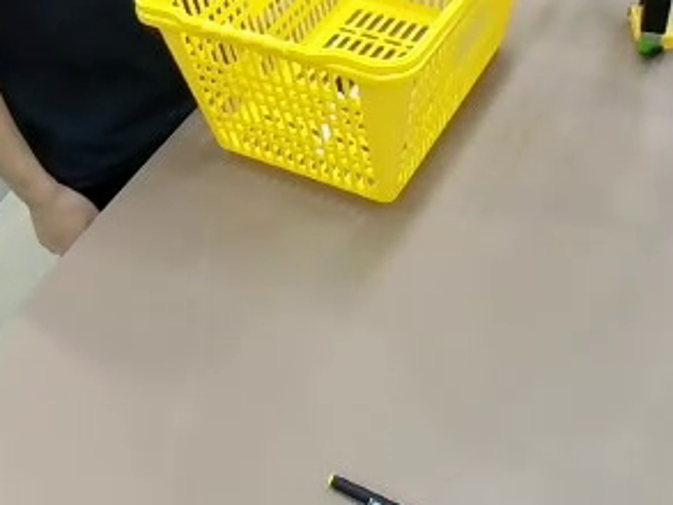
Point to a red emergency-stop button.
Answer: I don't see a red emergency-stop button.
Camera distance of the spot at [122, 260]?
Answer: Roughly 0.727 metres from the viewpoint.
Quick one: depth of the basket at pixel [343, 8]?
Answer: The camera is 0.916 metres from the basket at pixel [343, 8].
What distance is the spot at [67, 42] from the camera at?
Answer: The depth is 0.825 metres.
